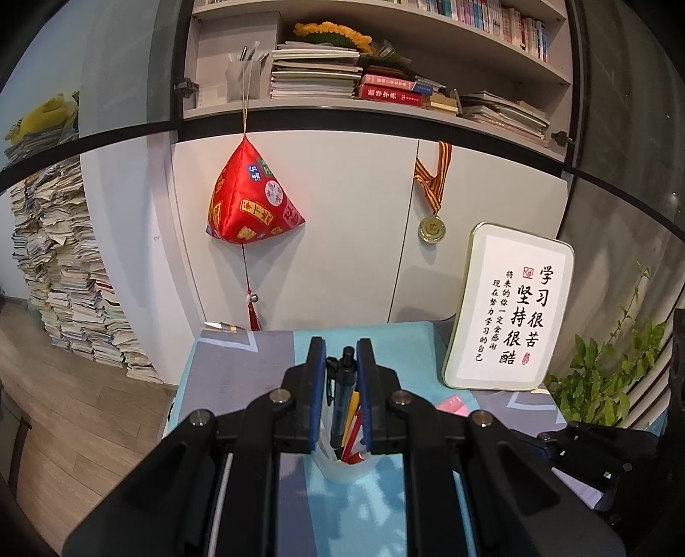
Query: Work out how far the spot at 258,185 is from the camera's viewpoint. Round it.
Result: roughly 40 centimeters
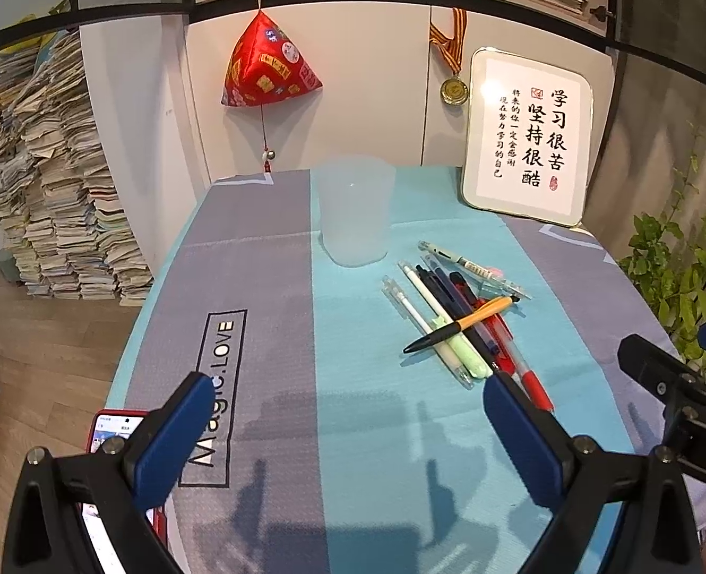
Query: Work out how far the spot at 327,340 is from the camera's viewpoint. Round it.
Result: roughly 27 centimeters
